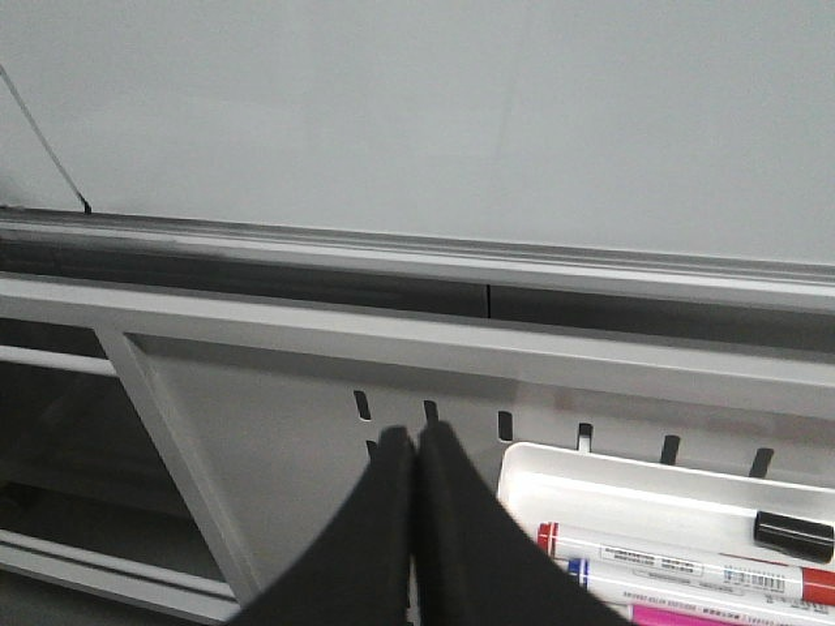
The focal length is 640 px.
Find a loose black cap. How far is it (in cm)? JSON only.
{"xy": [792, 532], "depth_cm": 30.0}
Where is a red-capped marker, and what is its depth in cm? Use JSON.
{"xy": [679, 562], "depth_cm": 29.6}
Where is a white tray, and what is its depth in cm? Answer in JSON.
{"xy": [626, 489], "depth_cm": 33.1}
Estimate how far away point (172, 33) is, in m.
0.234
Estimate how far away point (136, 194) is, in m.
0.289
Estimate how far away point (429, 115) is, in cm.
22.8
